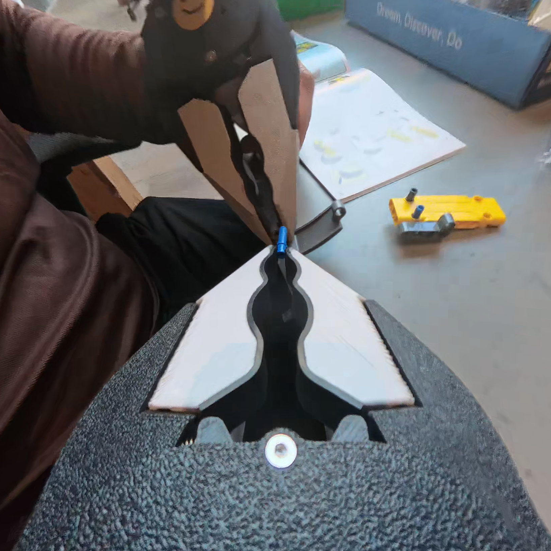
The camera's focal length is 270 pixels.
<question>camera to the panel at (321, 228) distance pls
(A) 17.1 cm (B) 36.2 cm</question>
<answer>A</answer>
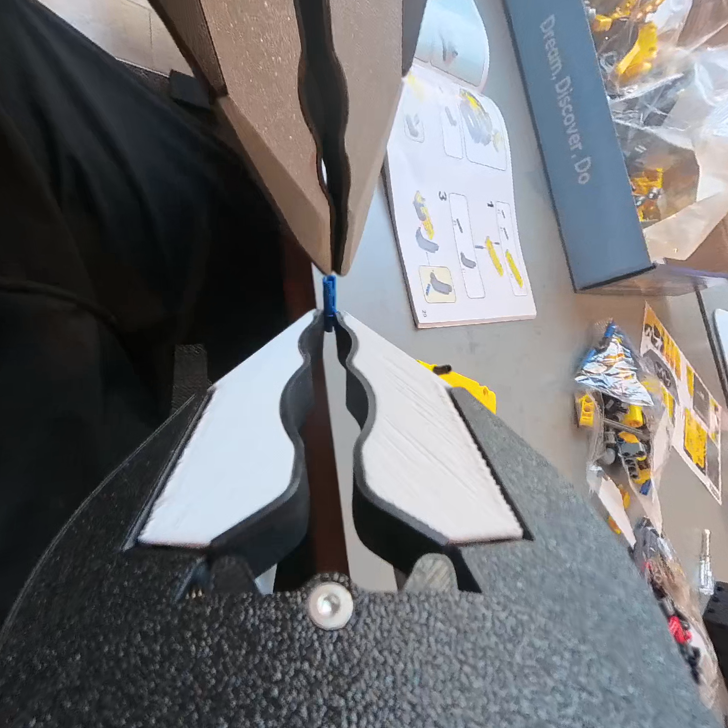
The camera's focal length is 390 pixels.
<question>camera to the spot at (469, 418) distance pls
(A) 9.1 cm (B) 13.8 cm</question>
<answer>A</answer>
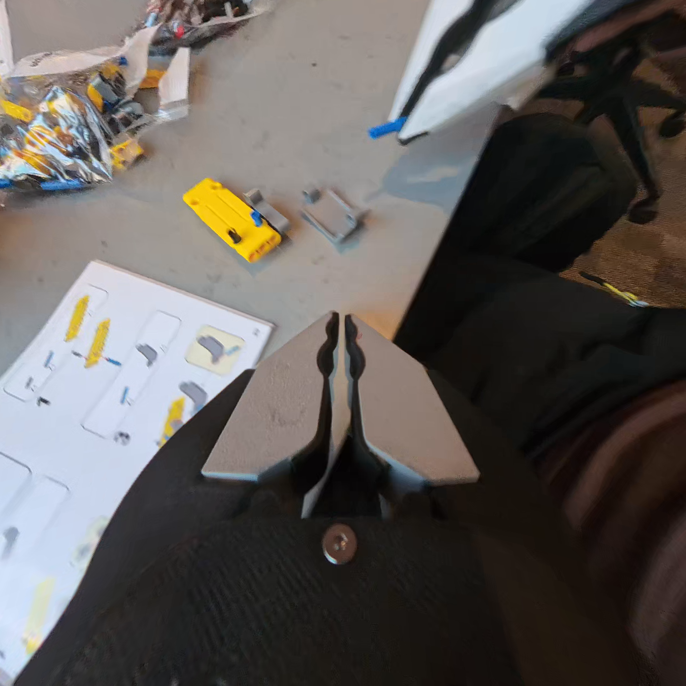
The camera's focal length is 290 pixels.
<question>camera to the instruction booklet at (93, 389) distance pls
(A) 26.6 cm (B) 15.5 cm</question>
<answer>B</answer>
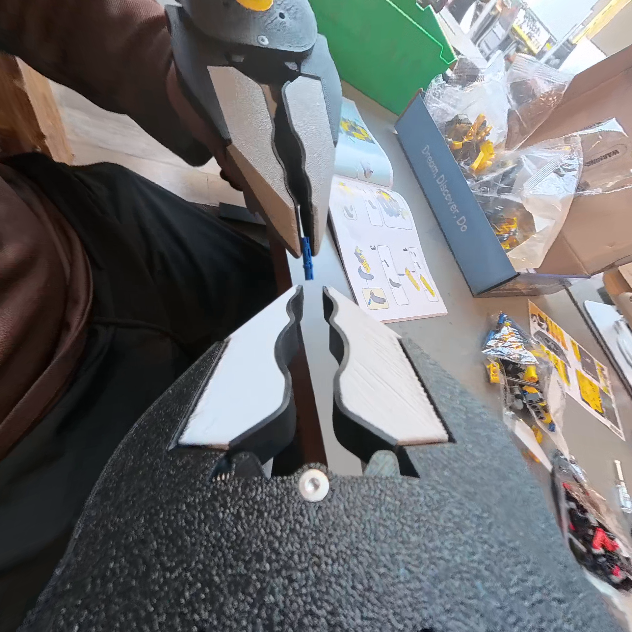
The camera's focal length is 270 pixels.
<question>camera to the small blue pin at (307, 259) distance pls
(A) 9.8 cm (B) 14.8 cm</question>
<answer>B</answer>
